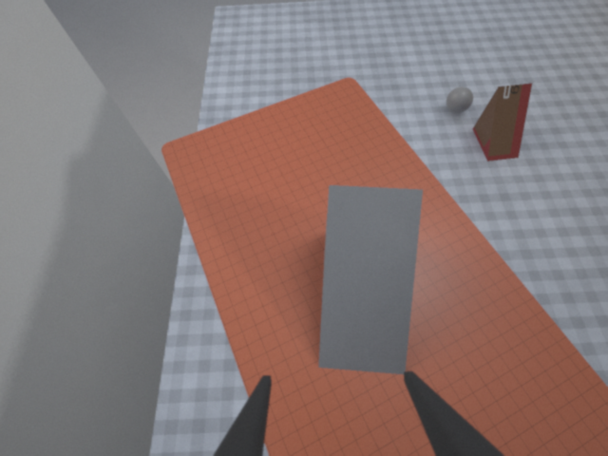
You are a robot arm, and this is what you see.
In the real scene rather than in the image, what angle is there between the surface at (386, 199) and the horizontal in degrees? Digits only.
34
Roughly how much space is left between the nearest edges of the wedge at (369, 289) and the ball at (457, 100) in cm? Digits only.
21
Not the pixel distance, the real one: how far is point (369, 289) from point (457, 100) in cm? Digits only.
30
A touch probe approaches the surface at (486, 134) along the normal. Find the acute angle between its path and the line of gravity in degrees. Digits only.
90
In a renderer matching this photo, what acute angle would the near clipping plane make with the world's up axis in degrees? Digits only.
63
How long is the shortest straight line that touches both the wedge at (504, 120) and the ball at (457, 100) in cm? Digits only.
2
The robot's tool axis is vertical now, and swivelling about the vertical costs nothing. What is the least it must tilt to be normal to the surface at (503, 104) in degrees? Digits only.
51
